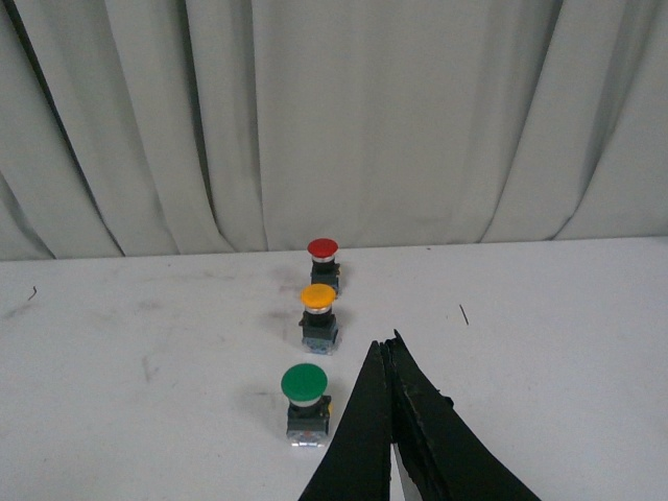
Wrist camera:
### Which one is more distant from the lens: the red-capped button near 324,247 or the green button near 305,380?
The red-capped button.

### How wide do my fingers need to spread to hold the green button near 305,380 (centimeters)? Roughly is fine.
Around 4 cm.

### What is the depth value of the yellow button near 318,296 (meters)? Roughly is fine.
Around 0.43 m.

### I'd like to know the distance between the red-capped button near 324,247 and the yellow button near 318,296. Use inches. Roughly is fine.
Around 4 in.

